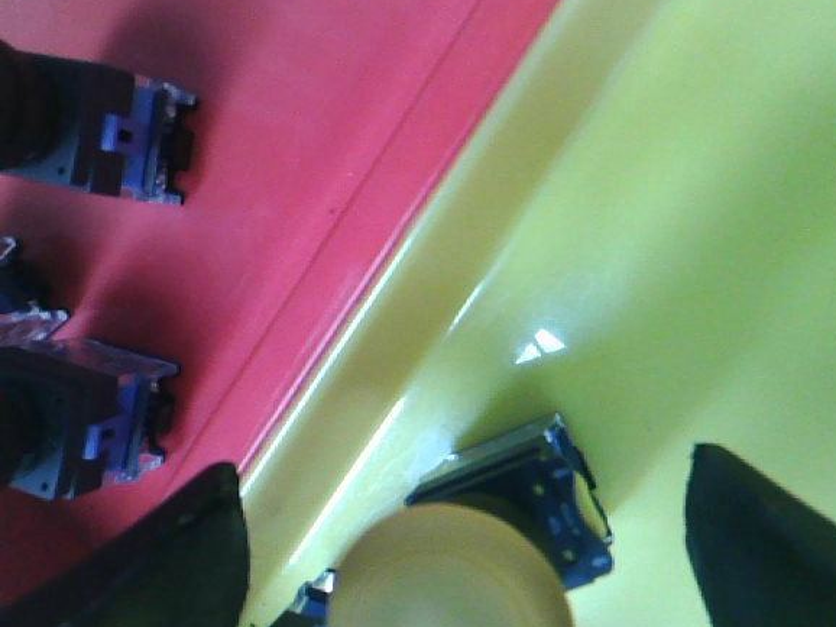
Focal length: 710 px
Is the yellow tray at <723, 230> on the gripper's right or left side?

Right

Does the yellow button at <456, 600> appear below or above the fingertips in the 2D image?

Below

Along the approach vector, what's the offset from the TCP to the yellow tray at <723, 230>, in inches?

2.3 inches

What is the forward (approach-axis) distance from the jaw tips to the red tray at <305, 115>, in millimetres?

89 millimetres

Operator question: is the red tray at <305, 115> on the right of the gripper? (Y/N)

N

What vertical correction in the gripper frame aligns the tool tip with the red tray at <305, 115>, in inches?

Up: 2.2 inches

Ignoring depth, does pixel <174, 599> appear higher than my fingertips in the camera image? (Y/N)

N

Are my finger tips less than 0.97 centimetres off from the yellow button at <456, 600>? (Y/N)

N

